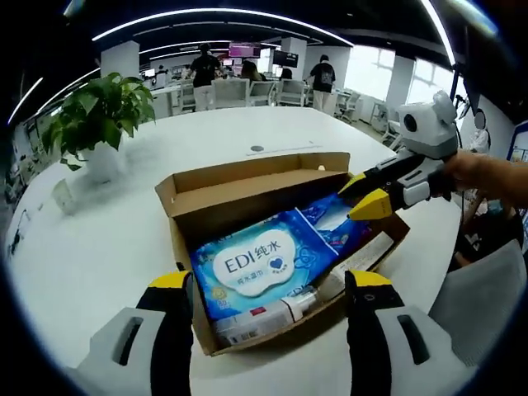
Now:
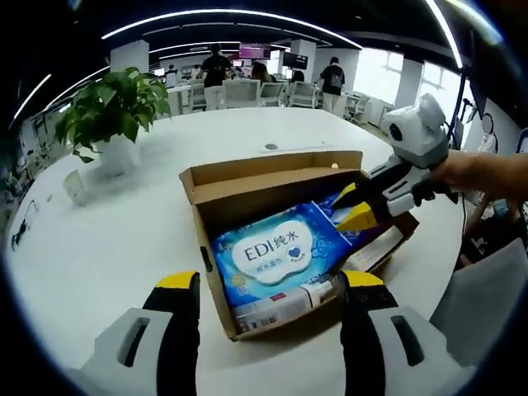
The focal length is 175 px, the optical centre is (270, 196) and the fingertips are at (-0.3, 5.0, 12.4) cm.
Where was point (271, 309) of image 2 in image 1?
[250, 324]
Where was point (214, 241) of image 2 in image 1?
[194, 253]
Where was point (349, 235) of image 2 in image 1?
[334, 243]
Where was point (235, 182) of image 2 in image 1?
[218, 189]
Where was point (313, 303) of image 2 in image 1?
[295, 317]
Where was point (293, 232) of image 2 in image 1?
[275, 242]
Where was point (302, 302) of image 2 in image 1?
[282, 316]
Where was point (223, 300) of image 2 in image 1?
[202, 315]
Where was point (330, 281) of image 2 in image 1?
[313, 293]
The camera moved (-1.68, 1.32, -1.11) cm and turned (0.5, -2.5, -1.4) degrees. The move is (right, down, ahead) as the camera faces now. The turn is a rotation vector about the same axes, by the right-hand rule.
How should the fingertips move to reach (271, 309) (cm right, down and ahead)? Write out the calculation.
In image 1: (250, 324)
Lens distortion: too large to triangulate
Depth by eye ≈ 14.6 cm
Right of the camera ≈ 0.1 cm
Down from the camera ≈ 11.2 cm
From the fingertips = (right, down, depth) - fingertips = (0.1, 11.2, 14.6) - (-0.3, 5.0, 12.4) = (0.4, 6.2, 2.2) cm
If I closed now, would that point be between the fingertips? no
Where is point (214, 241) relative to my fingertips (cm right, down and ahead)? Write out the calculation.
In image 1: (194, 253)
Lens distortion: too large to triangulate
Depth by eye ≈ 22.0 cm
Right of the camera ≈ -7.5 cm
Down from the camera ≈ 6.0 cm
From the fingertips = (right, down, depth) - fingertips = (-7.5, 6.0, 22.0) - (-0.3, 5.0, 12.4) = (-7.2, 1.0, 9.6) cm
If I closed now, would that point be between the fingertips? no
